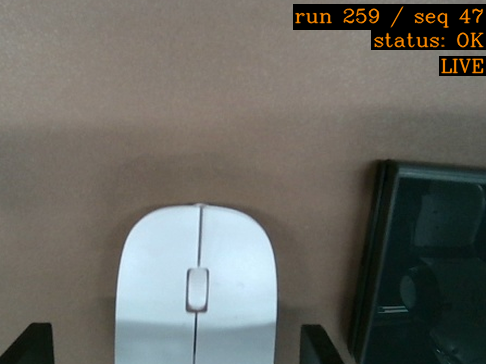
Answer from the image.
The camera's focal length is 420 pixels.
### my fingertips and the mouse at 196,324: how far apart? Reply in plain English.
The mouse at 196,324 sits 2.8 cm from the gripper's fingertips.

